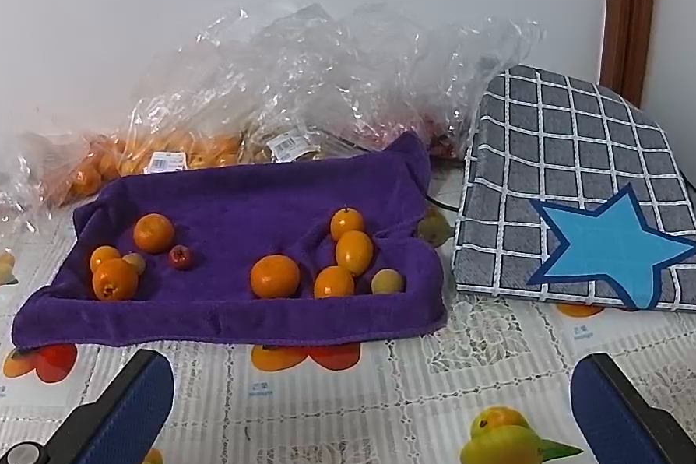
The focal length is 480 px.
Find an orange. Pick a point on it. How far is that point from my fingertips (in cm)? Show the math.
Where the fingertips would meet: pixel (376, 350), depth ≈ 12.9 cm
Orange: pixel (274, 278), depth ≈ 38.0 cm
Forward = object depth − fingertip depth = 38.0 − 12.9 = 25.1 cm
Right of the fingertips ≈ -8.0 cm
Down from the fingertips ≈ 1.2 cm
Distance = √(forward² + right² + down²) = √(25.1² + (-8.0)² + 1.2²) = 26.4 cm
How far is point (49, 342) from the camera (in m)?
0.350
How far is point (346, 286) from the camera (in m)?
0.370
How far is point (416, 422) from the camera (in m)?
0.299
